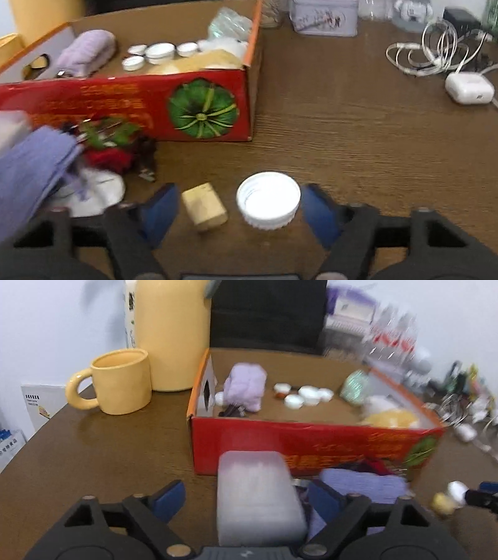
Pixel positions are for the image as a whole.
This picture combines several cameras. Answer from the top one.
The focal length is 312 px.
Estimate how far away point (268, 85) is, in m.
0.339
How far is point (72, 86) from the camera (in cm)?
24.3
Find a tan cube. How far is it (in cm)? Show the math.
Pixel: (206, 206)
Endpoints: (188, 216), (220, 198)
Apparent span = sqrt((220 - 188)^2 + (216 - 198)^2) = 37 px
True span: about 2.4 cm
Depth = focal length * true span / apparent span = 312 * 2.4 / 37 = 20.2 cm
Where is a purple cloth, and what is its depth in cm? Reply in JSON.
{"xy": [11, 187], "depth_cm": 18.3}
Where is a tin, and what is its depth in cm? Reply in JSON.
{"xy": [325, 18], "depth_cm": 44.7}
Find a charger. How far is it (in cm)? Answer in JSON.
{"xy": [469, 87], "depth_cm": 27.3}
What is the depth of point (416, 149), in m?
0.235
